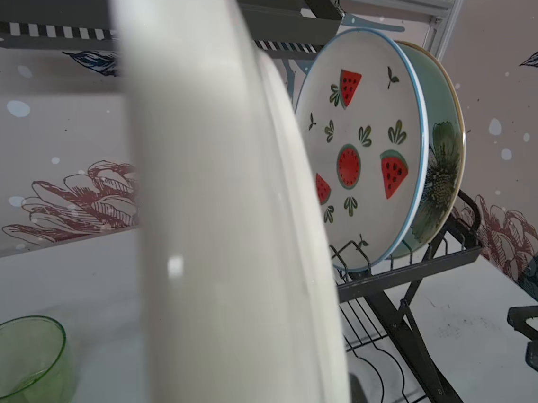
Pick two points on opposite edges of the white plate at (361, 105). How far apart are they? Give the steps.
Real size ≈ 18.8 cm
Opposite edges: (341, 33), (395, 247)
Apparent size = √((395 − 341)² + (247 − 33)²) = 221 px
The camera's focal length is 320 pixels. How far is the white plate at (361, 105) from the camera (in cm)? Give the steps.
Depth = focal length × real size / apparent size = 320 × 18.8 / 221 = 27.2 cm
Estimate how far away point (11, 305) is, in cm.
43.8
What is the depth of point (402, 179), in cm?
24.9
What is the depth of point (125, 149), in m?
0.556
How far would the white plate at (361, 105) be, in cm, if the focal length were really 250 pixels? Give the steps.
Depth = focal length × real size / apparent size = 250 × 18.8 / 221 = 21.3 cm
